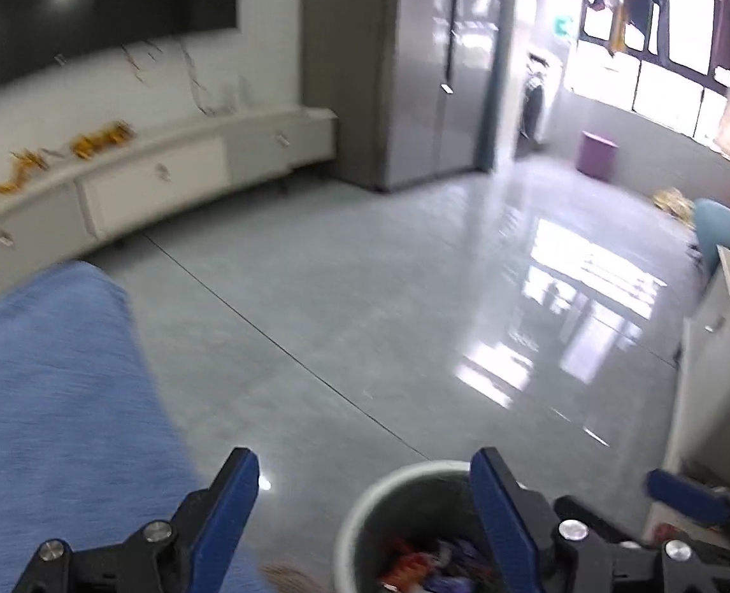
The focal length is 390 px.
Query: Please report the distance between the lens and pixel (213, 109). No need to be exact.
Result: It's about 158 centimeters away.
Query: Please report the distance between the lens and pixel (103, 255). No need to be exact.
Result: It's about 135 centimeters away.
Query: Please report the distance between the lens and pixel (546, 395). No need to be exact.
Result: It's about 86 centimeters away.
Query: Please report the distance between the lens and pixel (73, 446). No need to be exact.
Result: It's about 18 centimeters away.
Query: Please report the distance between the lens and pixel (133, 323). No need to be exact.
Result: It's about 101 centimeters away.
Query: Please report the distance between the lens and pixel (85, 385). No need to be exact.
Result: It's about 23 centimeters away.
